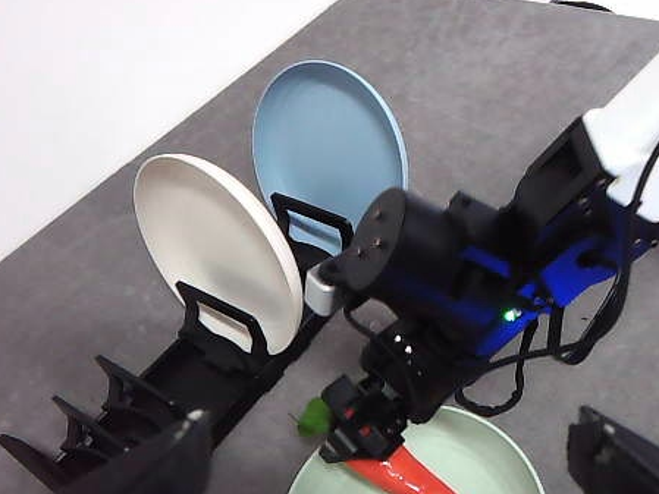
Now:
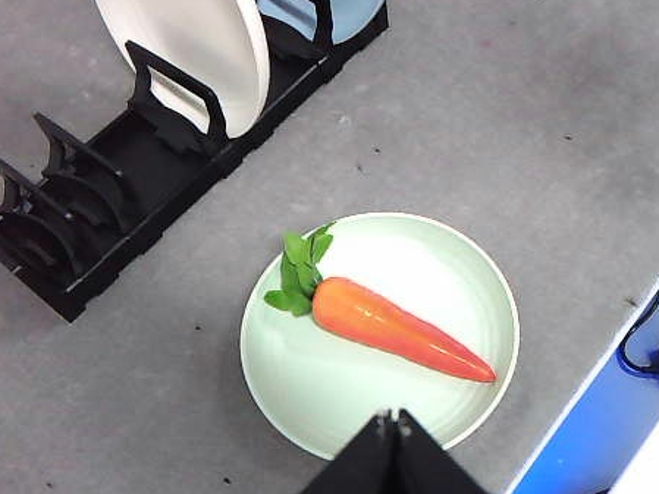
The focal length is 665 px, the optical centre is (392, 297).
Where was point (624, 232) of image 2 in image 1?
[655, 405]
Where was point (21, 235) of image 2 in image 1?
[81, 469]
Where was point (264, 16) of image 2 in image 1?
[295, 243]
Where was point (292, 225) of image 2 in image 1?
hidden
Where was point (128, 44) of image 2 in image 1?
[178, 284]
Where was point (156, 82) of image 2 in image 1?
[203, 312]
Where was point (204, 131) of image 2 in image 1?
[247, 350]
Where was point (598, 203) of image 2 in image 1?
[624, 378]
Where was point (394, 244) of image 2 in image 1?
[431, 440]
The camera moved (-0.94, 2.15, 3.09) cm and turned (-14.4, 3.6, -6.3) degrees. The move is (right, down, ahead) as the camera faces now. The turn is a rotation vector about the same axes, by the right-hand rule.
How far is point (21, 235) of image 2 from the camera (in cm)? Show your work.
Match in image 1: (81, 469)
Lens distortion: small
Without the rotation = (81, 469) rotated by (14.4, -3.6, 6.3) degrees = (29, 264)
Shift in y = 264 - 235 = 29 px
Pixels from centre = 264 - 297 = -33 px
Depth = (focal length * move down - pixels from centre * move ahead) / shift = (665 * 2.15 - (-33) * 3.09) / 29 = (1429.75 - (-101.97)) / 29 = 1531.72 / 29 = 52.8 cm
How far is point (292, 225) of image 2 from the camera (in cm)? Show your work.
Match in image 1: hidden, so can't triangulate
Estimated depth ~ 55.7 cm
